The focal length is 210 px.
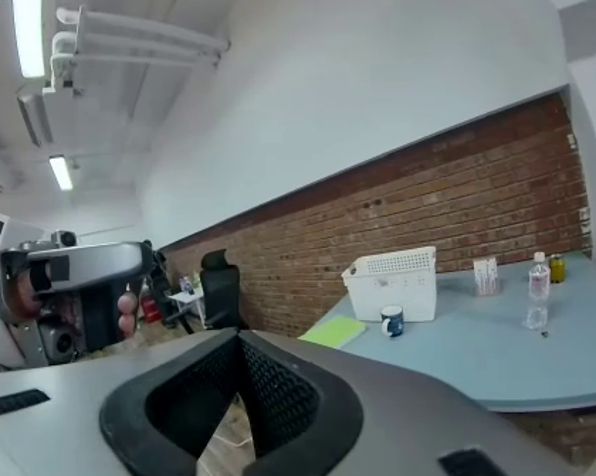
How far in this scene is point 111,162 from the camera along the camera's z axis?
253.6cm

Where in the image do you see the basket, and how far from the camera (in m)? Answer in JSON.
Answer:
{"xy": [389, 281], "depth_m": 0.799}

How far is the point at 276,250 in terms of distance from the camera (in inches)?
70.89

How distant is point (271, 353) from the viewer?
88 mm

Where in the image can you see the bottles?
(539, 284)

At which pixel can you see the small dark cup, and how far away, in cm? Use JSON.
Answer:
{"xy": [393, 322], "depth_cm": 72.0}

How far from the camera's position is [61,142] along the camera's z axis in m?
1.29

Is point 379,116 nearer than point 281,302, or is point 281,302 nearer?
point 379,116

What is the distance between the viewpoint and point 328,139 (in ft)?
3.80

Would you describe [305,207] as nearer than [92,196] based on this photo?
Yes

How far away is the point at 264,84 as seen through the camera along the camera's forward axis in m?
1.27

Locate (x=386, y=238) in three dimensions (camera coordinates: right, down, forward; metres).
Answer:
(0.511, 0.007, 1.255)

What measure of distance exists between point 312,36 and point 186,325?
2.37m

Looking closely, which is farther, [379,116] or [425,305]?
[379,116]

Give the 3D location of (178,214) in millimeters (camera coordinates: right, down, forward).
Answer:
(-1565, -303, 2508)

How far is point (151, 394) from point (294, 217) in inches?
61.82

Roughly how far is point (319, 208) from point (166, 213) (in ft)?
8.07

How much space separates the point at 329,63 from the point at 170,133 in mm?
2165

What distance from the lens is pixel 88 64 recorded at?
95.0cm

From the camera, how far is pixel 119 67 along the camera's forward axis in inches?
47.06
